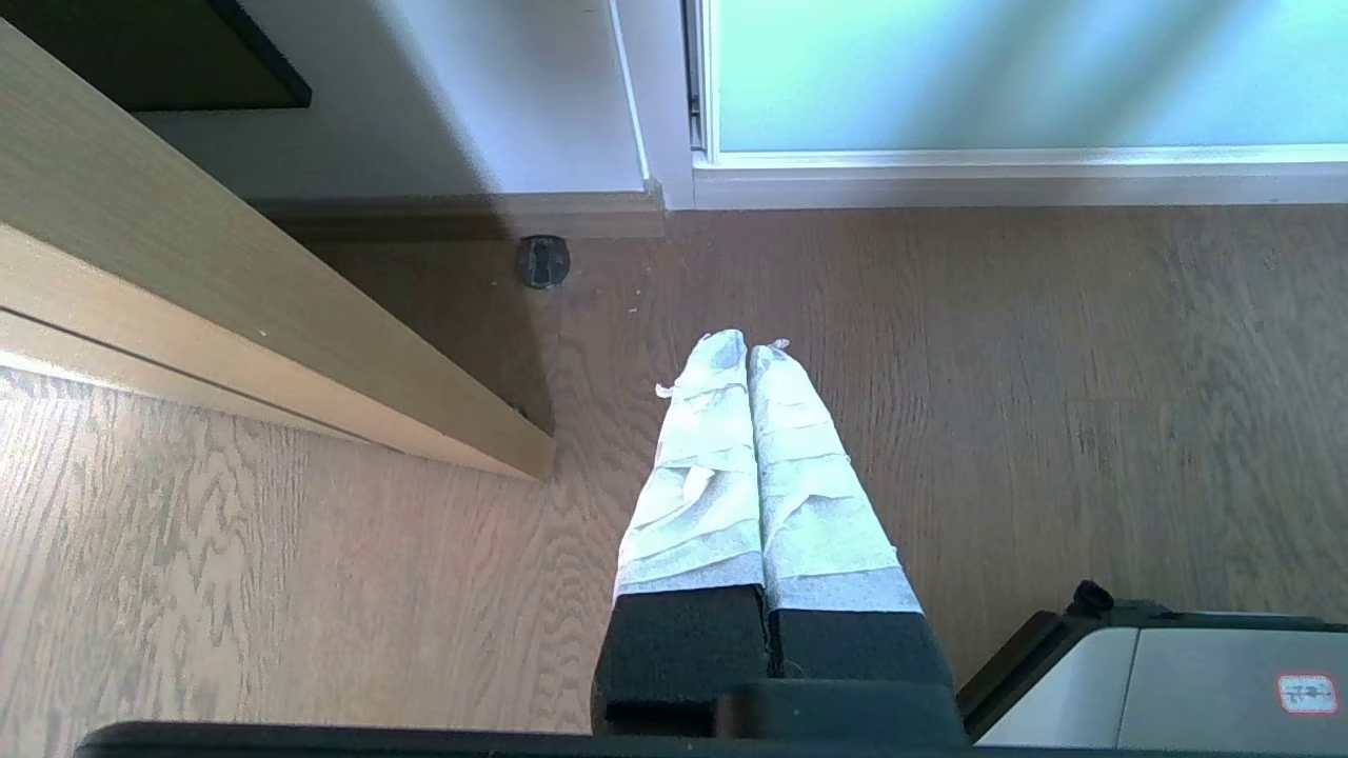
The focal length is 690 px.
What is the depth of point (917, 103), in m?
0.620
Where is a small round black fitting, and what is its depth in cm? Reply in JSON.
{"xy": [542, 259], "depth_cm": 76.3}
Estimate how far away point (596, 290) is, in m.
0.758
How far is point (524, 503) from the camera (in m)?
0.698
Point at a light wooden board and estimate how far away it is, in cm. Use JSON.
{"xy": [212, 306], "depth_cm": 23.2}
